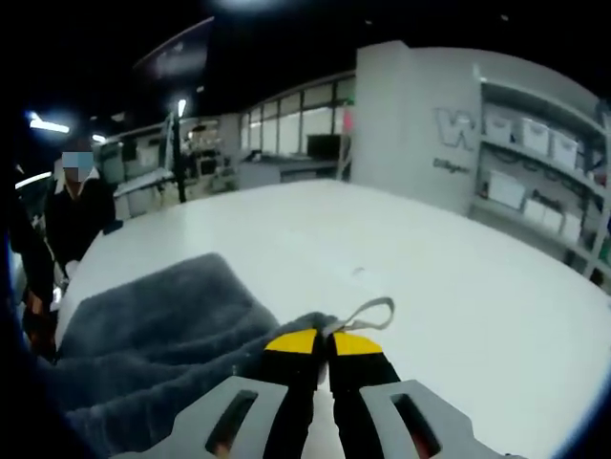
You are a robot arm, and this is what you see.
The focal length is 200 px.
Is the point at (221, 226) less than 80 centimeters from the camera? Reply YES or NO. YES
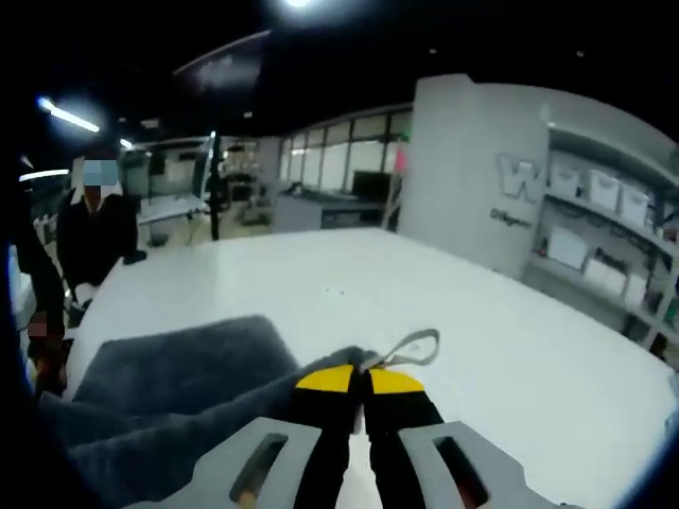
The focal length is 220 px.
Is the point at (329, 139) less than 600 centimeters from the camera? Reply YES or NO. YES
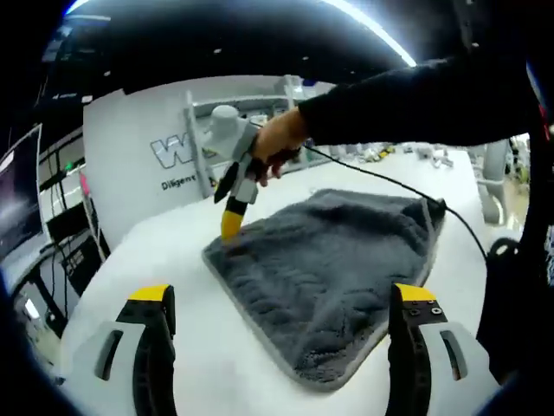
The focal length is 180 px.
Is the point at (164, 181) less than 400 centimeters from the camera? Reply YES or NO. YES
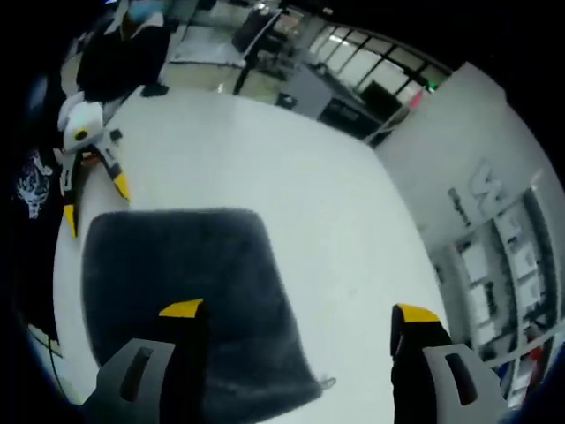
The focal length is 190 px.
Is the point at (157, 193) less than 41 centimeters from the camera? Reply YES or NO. YES
